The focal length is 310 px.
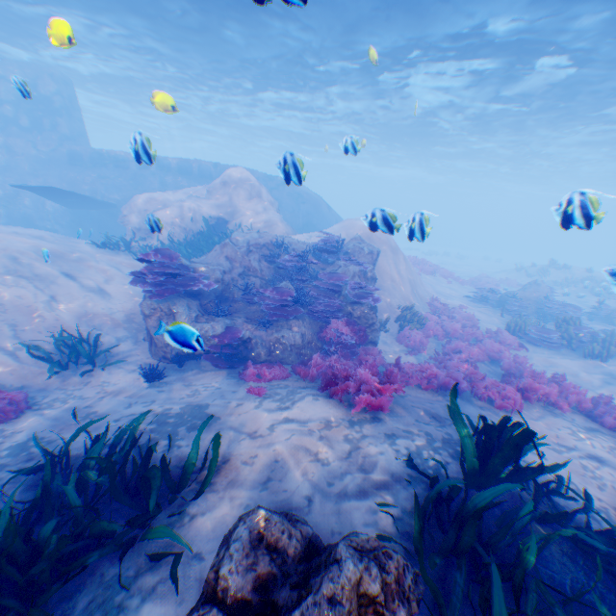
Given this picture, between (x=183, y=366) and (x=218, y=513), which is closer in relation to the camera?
(x=218, y=513)

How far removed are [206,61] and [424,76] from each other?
1394cm

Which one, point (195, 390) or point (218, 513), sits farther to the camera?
point (195, 390)

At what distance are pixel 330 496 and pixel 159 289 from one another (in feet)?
21.3

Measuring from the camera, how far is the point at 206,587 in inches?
86.0

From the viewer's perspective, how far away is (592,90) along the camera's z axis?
1783 cm

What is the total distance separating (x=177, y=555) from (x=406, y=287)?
43.6 feet

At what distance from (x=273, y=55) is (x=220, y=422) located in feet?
70.2

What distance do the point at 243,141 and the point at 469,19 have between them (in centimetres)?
3855

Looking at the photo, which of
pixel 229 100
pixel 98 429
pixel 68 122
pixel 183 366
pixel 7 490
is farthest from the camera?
pixel 229 100

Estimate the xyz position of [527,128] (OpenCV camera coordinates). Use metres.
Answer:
(18.05, -14.73, 25.28)

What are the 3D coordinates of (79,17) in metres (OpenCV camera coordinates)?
(-12.42, -15.77, 16.73)

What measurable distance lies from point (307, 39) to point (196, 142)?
4199 centimetres

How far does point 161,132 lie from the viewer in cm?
4600

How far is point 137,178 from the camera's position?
20.6 metres

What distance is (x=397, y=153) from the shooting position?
133 feet

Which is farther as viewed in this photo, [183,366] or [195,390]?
[183,366]

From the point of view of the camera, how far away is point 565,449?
19.0 ft

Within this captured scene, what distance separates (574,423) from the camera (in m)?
6.98

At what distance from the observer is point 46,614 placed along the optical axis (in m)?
2.35

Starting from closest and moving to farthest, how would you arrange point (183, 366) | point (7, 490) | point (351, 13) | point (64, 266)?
point (7, 490) < point (183, 366) < point (64, 266) < point (351, 13)

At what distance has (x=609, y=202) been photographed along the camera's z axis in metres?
61.5

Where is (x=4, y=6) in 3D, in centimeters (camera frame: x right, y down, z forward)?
(-1627, -1616, 1650)
